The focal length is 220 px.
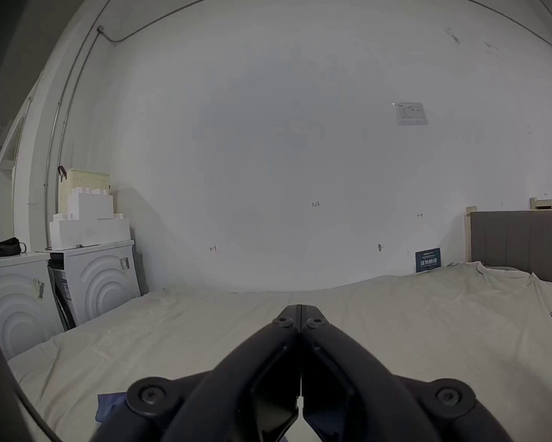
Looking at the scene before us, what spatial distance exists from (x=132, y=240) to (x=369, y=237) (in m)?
1.51

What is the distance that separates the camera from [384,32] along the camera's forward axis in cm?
102.5

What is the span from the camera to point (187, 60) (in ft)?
4.25

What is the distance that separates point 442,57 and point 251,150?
1.60 metres

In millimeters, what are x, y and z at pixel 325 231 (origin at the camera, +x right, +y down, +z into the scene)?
(270, 58, 1150)

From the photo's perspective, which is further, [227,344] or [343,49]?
[343,49]

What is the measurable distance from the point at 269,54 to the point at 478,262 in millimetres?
1791

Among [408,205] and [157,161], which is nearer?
[408,205]

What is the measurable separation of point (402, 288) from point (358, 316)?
332mm

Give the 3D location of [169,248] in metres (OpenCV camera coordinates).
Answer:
(-0.722, 0.184, 1.339)

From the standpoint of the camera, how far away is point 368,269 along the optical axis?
1.11 meters

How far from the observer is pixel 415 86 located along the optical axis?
1.01 metres

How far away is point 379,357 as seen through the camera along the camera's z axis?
44.4cm

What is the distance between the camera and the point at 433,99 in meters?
0.99

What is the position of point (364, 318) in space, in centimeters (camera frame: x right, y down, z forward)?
(30.5, 35.2, 67.0)

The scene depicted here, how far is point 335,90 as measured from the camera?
1114mm

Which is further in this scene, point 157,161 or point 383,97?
point 157,161

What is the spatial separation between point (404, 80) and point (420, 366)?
152.0 centimetres

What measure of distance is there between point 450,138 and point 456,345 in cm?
124.0

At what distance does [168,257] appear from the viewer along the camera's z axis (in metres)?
1.34

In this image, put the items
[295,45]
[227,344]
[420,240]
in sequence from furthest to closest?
[295,45] → [420,240] → [227,344]

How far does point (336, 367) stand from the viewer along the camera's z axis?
6.2cm

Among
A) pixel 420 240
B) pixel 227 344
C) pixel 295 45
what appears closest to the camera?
pixel 227 344
